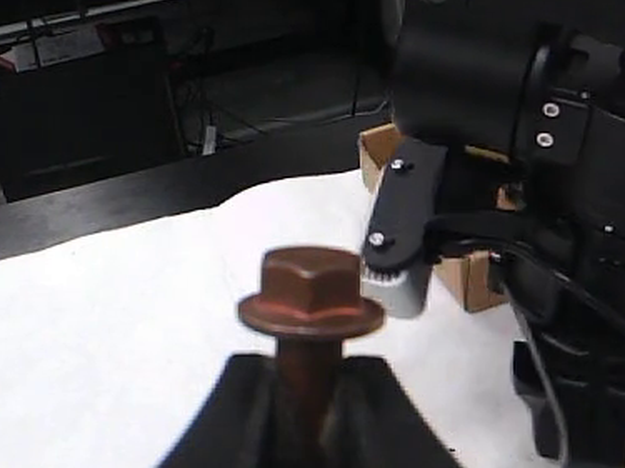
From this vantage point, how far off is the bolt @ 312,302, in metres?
0.105 metres, roughly.
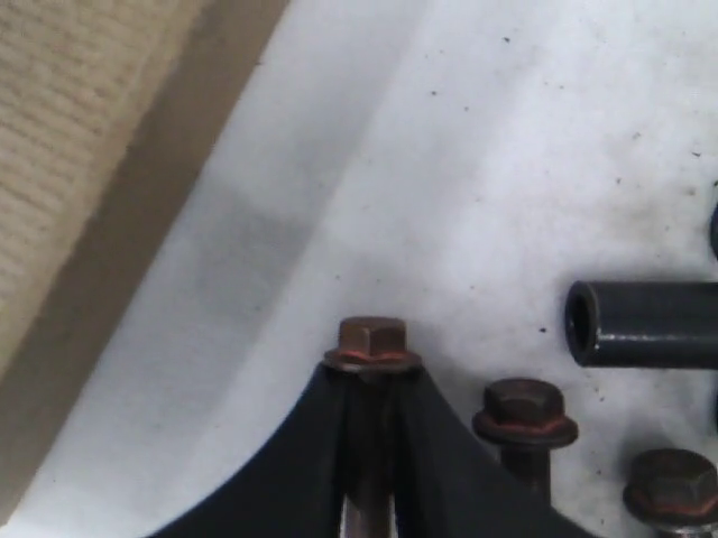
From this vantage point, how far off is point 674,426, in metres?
0.120 metres, roughly.
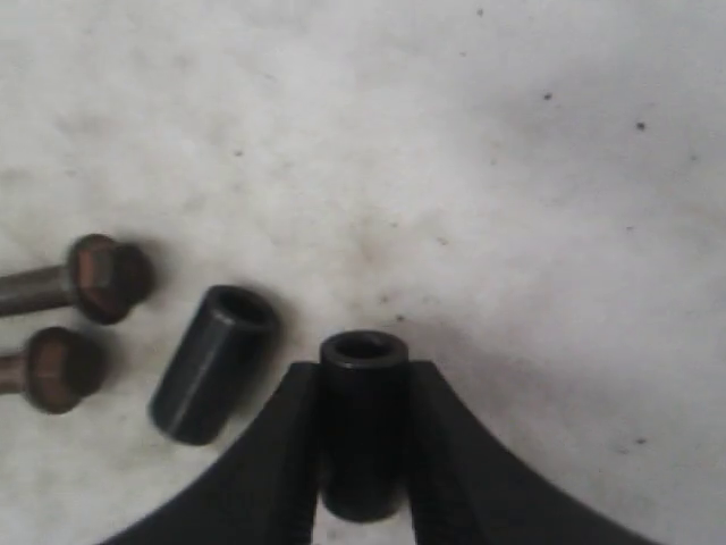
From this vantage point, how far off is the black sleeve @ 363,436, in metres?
0.105 metres, roughly.
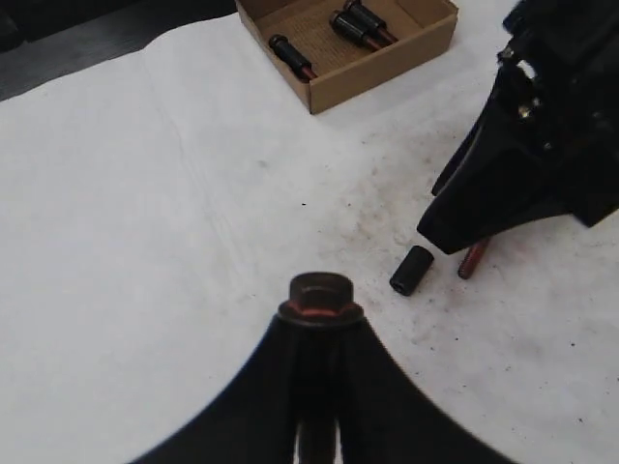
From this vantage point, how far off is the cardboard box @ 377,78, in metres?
0.435 metres, roughly.
